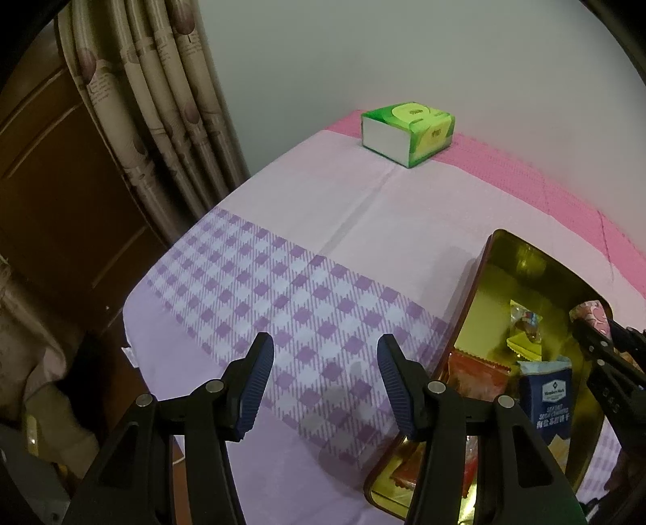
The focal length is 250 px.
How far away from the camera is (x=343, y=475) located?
13.3 centimetres

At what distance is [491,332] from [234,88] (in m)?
0.886

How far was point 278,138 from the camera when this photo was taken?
69.5cm

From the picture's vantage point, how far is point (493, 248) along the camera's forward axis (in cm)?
20.0

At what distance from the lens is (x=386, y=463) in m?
0.100

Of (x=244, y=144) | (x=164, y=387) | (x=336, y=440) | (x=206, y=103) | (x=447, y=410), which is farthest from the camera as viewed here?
(x=244, y=144)

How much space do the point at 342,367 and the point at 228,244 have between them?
183mm

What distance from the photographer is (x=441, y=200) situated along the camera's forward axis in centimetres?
27.7

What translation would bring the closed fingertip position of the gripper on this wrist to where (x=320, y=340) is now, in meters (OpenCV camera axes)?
(-0.002, 0.020, 0.065)

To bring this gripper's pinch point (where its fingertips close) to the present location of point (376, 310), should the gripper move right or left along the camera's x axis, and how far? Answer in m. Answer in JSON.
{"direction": "right", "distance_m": 0.045}

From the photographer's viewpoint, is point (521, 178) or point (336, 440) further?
point (521, 178)

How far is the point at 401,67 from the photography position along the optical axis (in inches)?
13.57

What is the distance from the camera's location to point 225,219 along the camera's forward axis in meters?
0.292

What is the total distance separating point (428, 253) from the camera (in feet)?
0.767

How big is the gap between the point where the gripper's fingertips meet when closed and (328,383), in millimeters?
66

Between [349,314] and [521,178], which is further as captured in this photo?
[521,178]

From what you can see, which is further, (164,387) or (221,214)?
(221,214)

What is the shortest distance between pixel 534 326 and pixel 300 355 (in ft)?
0.672

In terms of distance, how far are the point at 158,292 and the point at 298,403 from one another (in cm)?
19.9

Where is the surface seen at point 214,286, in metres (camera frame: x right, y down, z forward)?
(-0.111, 0.014, 0.237)

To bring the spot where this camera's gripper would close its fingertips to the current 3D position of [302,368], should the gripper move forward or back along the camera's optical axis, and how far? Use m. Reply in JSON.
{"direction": "forward", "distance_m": 0.053}

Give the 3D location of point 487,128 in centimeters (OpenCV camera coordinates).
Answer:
(31.5, -27.7, 34.0)

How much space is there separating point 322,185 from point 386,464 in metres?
0.302

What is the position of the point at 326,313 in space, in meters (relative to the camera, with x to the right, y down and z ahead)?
(0.003, 0.034, 0.209)

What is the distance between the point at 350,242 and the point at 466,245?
127 mm

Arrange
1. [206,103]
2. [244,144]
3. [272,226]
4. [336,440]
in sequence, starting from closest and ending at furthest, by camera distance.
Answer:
[336,440] < [272,226] < [206,103] < [244,144]

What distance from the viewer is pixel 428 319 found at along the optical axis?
0.195 metres
